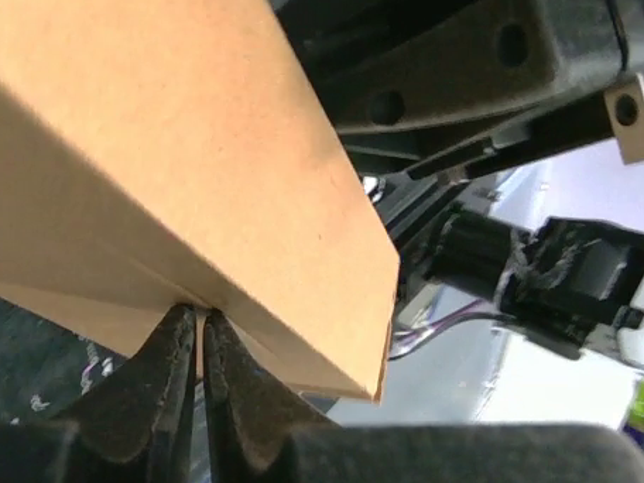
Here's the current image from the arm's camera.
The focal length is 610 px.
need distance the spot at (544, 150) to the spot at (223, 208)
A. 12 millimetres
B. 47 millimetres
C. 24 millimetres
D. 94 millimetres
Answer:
D.
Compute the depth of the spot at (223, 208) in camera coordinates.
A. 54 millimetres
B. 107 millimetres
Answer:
B.
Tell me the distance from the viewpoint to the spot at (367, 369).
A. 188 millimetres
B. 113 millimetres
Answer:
A.
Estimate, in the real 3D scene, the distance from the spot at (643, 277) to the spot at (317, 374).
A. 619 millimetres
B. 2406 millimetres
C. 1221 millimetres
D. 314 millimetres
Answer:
D.
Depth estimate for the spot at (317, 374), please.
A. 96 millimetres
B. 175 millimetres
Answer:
B.
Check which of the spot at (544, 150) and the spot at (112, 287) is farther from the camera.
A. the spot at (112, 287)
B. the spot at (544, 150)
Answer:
B.
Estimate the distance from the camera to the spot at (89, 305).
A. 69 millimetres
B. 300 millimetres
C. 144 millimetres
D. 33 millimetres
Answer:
C.
